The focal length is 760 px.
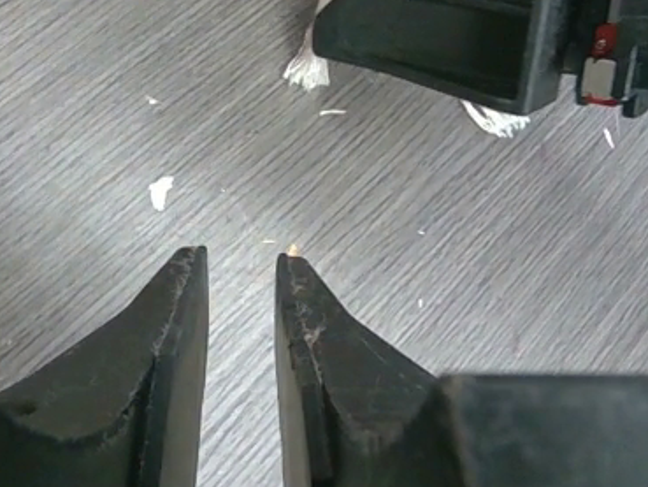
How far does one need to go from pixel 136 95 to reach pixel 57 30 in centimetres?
2.9

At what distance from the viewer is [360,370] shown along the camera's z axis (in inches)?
3.49

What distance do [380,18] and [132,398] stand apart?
6.41 inches

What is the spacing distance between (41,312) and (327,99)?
0.113 m

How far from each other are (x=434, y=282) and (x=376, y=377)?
0.183 meters

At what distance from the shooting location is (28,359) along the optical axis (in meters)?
0.202

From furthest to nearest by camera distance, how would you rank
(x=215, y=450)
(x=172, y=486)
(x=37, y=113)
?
(x=215, y=450) > (x=37, y=113) > (x=172, y=486)

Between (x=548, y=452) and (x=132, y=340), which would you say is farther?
(x=132, y=340)

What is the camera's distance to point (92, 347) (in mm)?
95

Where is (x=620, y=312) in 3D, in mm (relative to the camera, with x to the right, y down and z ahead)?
(113, 26, 307)

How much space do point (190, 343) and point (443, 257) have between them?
171mm

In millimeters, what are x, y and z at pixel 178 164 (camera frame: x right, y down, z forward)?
(-44, -24, 225)

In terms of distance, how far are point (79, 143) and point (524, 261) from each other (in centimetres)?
16.5

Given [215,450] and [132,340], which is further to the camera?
[215,450]

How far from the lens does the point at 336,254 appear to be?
249 millimetres

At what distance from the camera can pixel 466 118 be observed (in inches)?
10.93

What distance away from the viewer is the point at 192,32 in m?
0.229

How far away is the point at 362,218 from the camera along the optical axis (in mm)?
255

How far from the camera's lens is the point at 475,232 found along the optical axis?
27.6 centimetres

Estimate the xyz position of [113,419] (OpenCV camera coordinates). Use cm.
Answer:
(-1.9, 1.6, 6.8)

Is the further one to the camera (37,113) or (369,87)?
(369,87)

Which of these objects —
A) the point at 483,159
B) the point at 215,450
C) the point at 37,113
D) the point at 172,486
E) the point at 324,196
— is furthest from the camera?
the point at 483,159

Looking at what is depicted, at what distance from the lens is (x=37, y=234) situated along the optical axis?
8.05 inches
